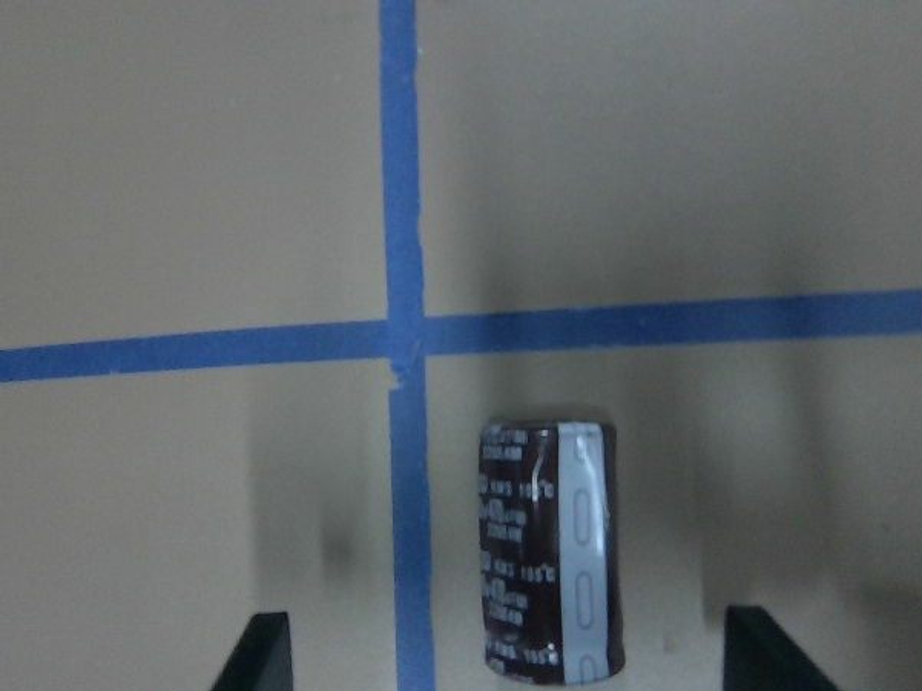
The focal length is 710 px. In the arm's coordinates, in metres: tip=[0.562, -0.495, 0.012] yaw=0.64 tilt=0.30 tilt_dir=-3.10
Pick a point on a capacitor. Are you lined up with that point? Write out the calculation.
Capacitor: pixel (551, 552)
Where the gripper would land: (500, 626)
Offset right in the image ≈ 0.013 m
Offset up in the image ≈ 0.021 m
Image right, in the arm's axes = (cos(yaw), sin(yaw)) = (cos(0.64), sin(0.64)) = (0.802, 0.597)
Image up, in the arm's axes = (-sin(yaw), cos(yaw)) = (-0.597, 0.802)
Move = offset right × image right + offset up × image up = 0.013 × (0.802, 0.597) + 0.021 × (-0.597, 0.802) = (-0.002, 0.025) m
New position = tip + move = (0.562, -0.495) + (-0.002, 0.025) = (0.560, -0.470) m
Distance to move = √((-0.002)² + 0.025²) = 0.025 m
Lined up (within 0.02 m)? 0.025 ≥ 0.02, so no
